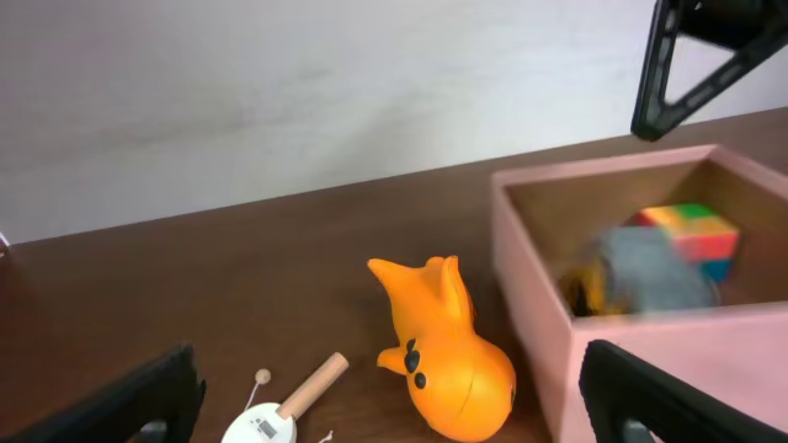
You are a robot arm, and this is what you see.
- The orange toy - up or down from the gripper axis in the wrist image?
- down
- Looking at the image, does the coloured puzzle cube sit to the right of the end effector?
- yes
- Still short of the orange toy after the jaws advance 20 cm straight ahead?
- no
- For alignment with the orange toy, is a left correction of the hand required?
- no
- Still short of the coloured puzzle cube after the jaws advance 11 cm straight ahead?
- yes
